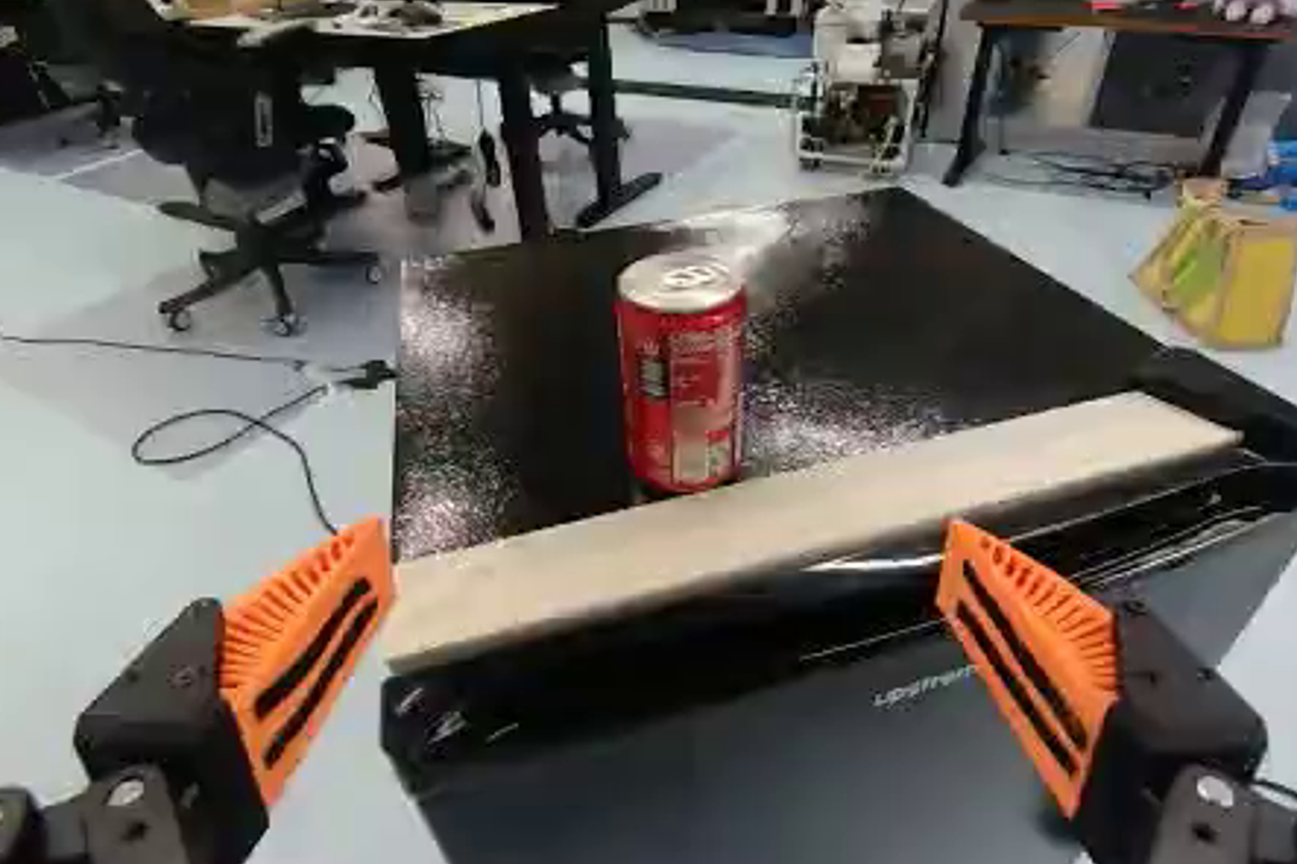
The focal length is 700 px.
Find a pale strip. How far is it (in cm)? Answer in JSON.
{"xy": [827, 525], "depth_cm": 32.2}
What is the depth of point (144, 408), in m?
1.747
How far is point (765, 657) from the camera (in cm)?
29.0
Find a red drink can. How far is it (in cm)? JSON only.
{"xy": [683, 373], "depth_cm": 30.0}
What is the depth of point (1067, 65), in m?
3.031
